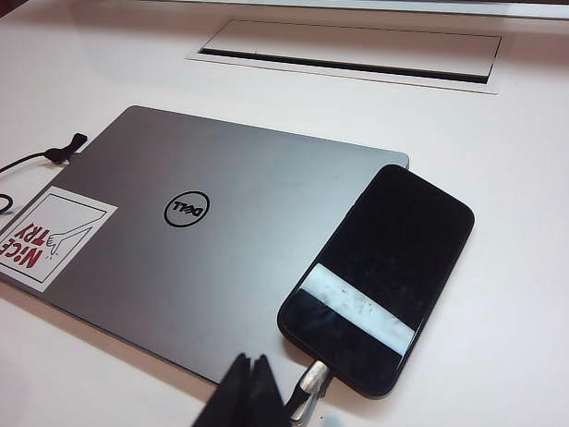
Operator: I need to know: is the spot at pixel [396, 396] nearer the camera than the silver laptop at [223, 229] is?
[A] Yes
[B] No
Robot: [A]
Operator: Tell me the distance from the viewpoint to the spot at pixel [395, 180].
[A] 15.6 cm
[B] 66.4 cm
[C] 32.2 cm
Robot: [C]
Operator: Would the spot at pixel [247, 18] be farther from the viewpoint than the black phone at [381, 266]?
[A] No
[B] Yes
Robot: [B]
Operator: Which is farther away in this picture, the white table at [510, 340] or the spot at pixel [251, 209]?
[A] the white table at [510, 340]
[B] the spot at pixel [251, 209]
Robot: [B]
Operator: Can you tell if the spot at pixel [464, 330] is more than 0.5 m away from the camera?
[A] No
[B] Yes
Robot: [A]
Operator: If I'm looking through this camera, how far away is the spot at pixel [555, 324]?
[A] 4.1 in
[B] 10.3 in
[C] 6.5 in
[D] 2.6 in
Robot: [B]
